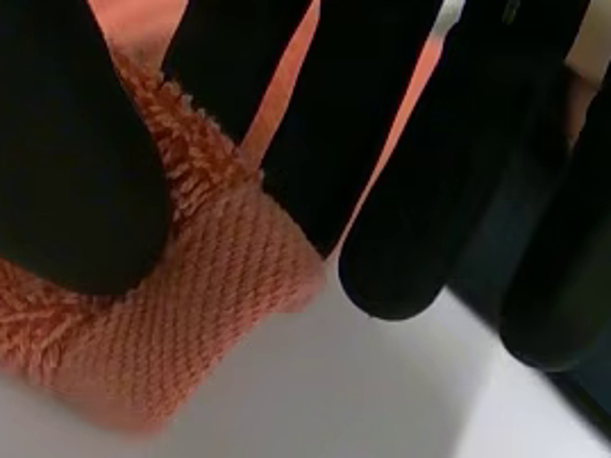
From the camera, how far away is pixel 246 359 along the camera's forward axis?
0.500ft

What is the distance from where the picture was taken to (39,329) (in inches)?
4.71

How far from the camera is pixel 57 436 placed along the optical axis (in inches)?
4.85

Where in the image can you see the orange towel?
(178,316)

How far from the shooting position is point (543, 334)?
0.120 meters

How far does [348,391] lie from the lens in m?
0.163

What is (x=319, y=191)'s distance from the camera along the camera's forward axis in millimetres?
131

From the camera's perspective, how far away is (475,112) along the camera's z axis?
127 mm

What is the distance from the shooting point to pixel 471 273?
203 mm

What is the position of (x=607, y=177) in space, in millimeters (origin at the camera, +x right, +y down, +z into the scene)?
(40, -7, 121)

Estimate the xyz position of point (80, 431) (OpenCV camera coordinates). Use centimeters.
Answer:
(-3.2, 2.9, 12.4)
